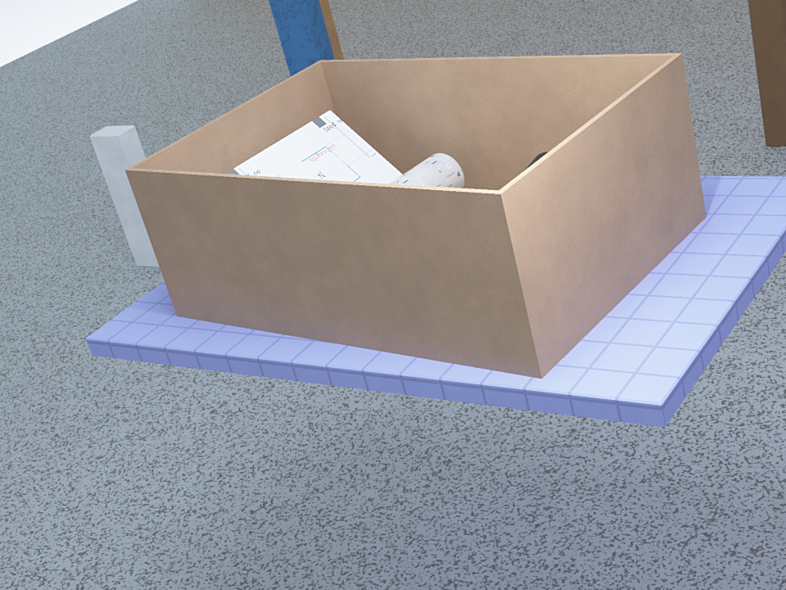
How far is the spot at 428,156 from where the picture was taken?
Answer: 189 cm
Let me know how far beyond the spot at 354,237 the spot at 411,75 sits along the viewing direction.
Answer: 36 cm
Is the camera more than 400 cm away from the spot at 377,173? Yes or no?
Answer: no
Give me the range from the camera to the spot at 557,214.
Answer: 138 cm
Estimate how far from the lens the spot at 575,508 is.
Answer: 220 cm
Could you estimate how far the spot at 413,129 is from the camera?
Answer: 188 cm
